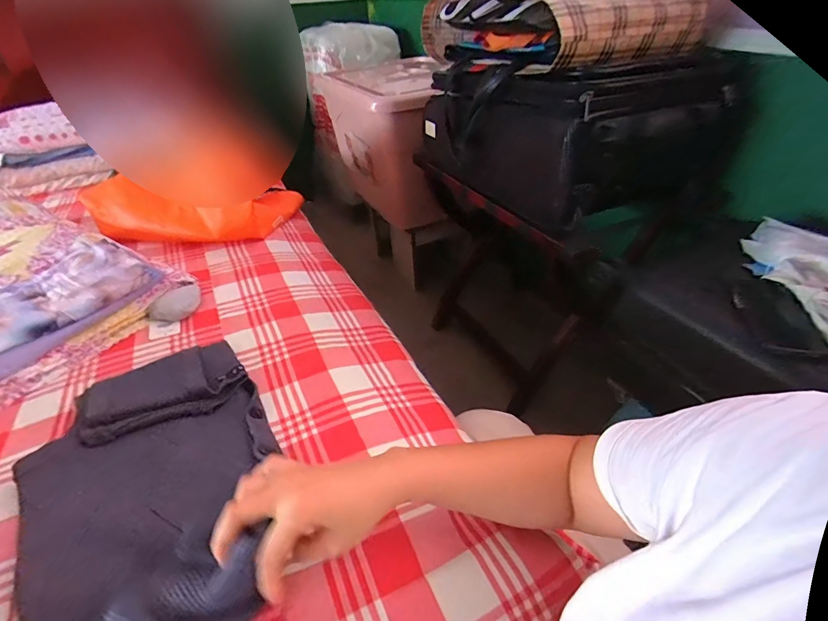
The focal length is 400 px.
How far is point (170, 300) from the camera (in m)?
0.726
